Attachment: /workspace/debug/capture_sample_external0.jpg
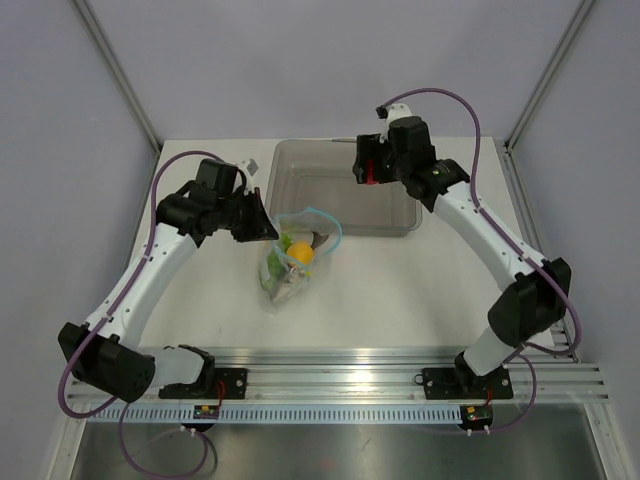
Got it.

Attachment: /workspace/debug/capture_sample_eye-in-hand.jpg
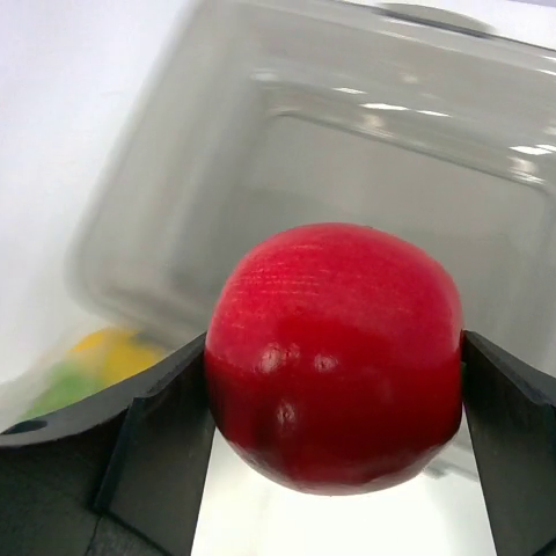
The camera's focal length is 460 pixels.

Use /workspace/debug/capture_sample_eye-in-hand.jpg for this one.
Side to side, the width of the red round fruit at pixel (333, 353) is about 66 mm.
